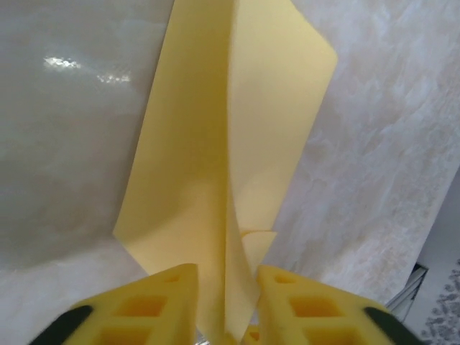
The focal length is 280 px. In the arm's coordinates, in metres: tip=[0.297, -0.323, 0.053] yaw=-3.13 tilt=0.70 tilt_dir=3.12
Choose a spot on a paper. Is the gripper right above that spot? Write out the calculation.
Paper: pixel (181, 217)
Going straight down, the gripper lands at: (175, 229)
Error right in the picture ≈ 0.003 m
Error up in the picture ≈ 0.004 m
Picture right, in the arm's axes = (cos(yaw), sin(yaw)) = (cos(-3.13), sin(-3.13)) = (-1.000, -0.012)
Picture up, in the arm's axes = (-sin(yaw), cos(yaw)) = (0.012, -1.000)
Move = error right × picture right + error up × picture up = 0.003 × (-1.000, -0.012) + 0.004 × (0.012, -1.000) = (-0.003, -0.004) m
New position = tip + move = (0.297, -0.323) + (-0.003, -0.004) = (0.294, -0.327) m
Distance to move = √((-0.003)² + (-0.004)²) = 0.005 m
Lined up (within 0.02 m)? 0.005 < 0.02, so yes
